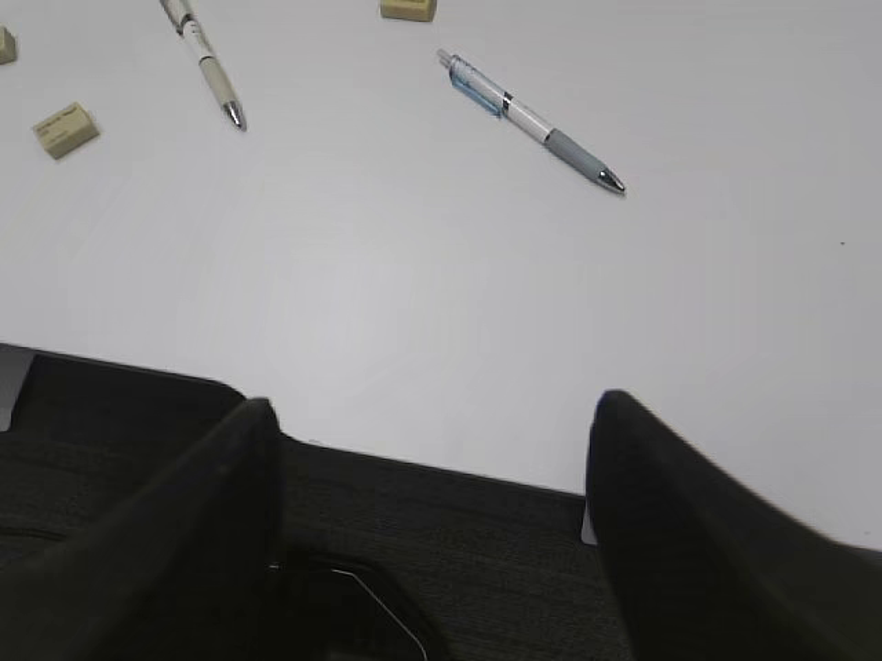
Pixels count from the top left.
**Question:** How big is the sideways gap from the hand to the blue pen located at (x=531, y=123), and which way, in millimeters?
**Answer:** right 62 mm

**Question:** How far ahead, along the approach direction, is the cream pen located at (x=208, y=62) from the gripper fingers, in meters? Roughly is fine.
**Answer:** roughly 0.36 m

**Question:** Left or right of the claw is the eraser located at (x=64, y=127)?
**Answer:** left

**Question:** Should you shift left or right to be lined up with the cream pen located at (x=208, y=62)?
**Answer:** left

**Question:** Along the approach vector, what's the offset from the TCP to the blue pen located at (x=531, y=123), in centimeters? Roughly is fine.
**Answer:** roughly 31 cm

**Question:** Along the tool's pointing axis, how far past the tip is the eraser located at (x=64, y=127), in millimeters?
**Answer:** roughly 332 mm

